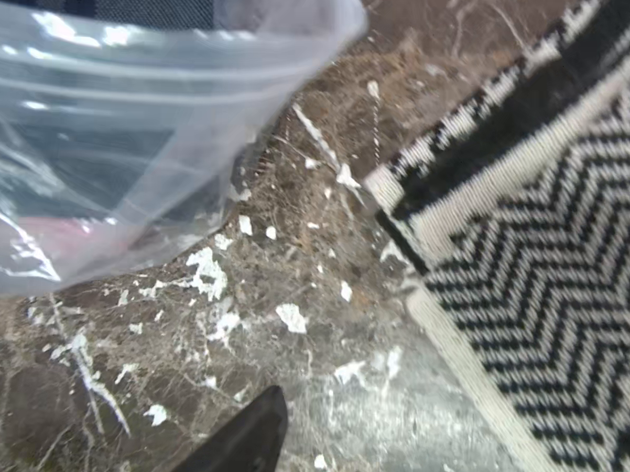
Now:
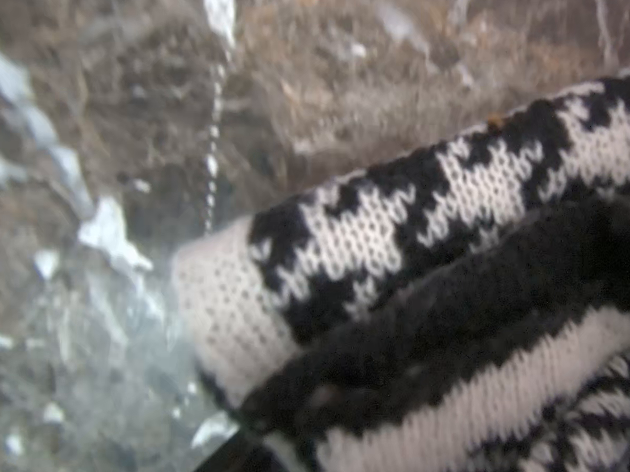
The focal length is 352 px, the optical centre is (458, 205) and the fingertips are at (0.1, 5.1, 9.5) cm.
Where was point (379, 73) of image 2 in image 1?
[429, 88]
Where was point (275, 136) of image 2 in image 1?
[396, 124]
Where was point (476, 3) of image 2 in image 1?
[460, 50]
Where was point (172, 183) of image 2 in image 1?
[364, 152]
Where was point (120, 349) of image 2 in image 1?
[351, 221]
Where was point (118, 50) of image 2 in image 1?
[344, 113]
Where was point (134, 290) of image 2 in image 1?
[354, 195]
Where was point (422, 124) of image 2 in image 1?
[448, 101]
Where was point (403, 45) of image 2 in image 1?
[436, 75]
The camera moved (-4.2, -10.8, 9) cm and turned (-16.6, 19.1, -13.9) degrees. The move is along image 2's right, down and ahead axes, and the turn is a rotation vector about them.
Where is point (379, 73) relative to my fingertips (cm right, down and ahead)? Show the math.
In image 1: (429, 88)
Lens distortion: small, but non-square pixels can throw off triangulation
Depth by eye: about 9.0 cm
Right of the camera: about -2.0 cm
Down from the camera: about -3.2 cm
Offset = (right, down, depth) - fingertips = (-2.0, -3.2, 9.0) - (0.1, 5.1, 9.5) = (-2.1, -8.3, -0.5) cm
Is that point where the fingertips would close? no
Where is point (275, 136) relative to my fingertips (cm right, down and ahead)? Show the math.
In image 1: (396, 124)
Lens distortion: small
Corrected for the turn = (396, 124) rotated by (16.6, -19.1, 13.9) degrees = (287, -47)
Parallax in y = -47 - 136 = -183 px
Pixels from centre = -47 - 205 = -252 px
Depth = (focal length * move down - pixels from centre * move ahead) / parallax = (352 * (-10.8) - (-252) * 9) / (-183) = (-3801.6 - (-2268)) / (-183) = -1533.6 / (-183) = 8.4 cm
Right of the camera = (x - centre x) * depth / focal length = (275 - 458) * 8.4 / 352 = -4.4 cm
Down from the camera = (y - centre y) * depth / focal length = (136 - 205) * 8.4 / 352 = -1.6 cm
Offset = (right, down, depth) - fingertips = (-4.4, -1.6, 8.4) - (0.1, 5.1, 9.5) = (-4.5, -6.7, -1.1) cm
Is that point where the fingertips would close? no
